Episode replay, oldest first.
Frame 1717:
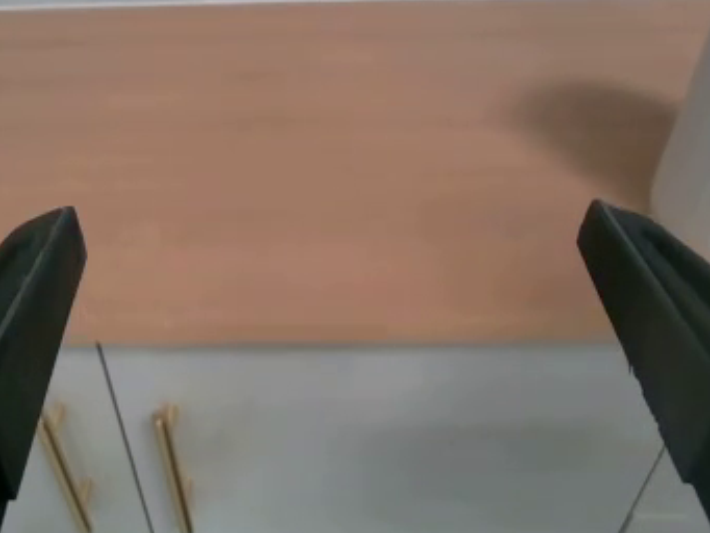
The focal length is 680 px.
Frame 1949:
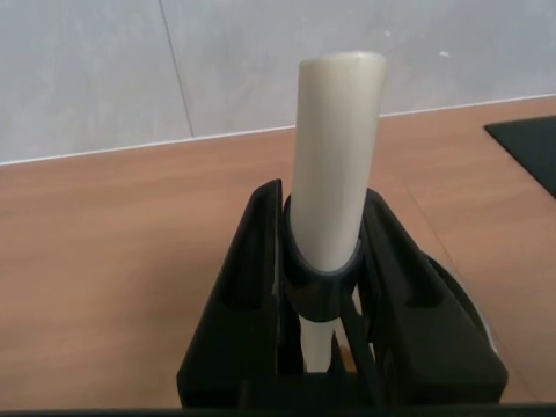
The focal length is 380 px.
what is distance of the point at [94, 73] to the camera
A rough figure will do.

approximately 0.58 metres

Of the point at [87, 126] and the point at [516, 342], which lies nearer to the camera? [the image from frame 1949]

the point at [516, 342]

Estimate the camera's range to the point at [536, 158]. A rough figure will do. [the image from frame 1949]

approximately 0.60 metres

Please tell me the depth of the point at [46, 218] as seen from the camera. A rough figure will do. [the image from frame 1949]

approximately 0.52 metres

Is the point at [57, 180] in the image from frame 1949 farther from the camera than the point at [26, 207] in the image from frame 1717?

yes

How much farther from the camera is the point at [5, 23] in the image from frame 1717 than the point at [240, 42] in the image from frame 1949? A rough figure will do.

0.21 metres

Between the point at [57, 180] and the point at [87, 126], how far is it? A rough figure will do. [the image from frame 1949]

approximately 0.11 metres

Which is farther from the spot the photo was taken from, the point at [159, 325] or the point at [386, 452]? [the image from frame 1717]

the point at [386, 452]

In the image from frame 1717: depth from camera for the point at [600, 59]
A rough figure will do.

approximately 0.72 metres

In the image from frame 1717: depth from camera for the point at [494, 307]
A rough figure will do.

approximately 0.41 metres

